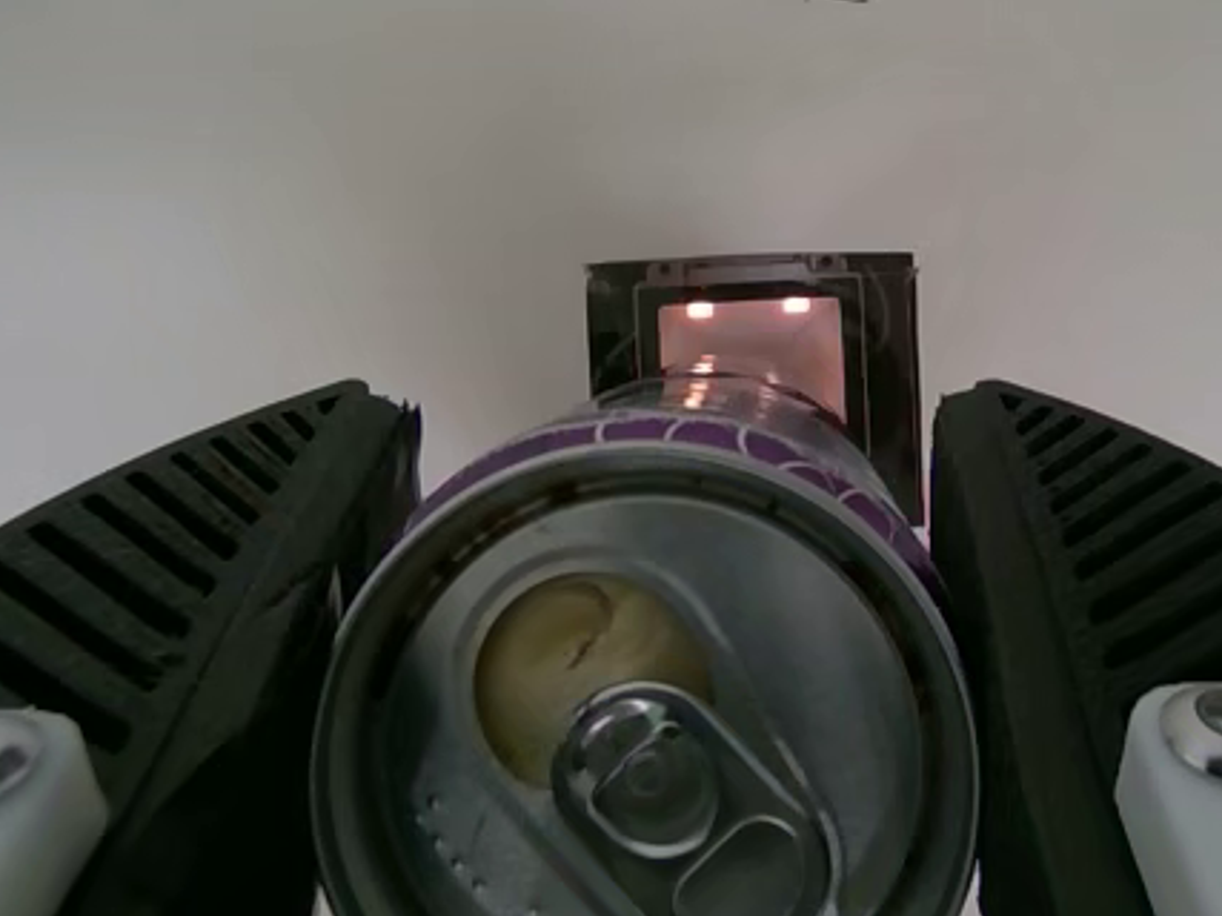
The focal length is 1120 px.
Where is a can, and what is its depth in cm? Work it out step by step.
Position in the image: (642, 768)
Edges: (324, 697), (965, 697)
Apparent size = 965 - 324 = 641 px
Physical size ≈ 5.4 cm
Depth = focal length × physical size / apparent size = 1120 × 5.4 / 641 = 9.4 cm
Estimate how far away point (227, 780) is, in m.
0.076
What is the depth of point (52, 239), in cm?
23.8
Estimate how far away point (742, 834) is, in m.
0.093
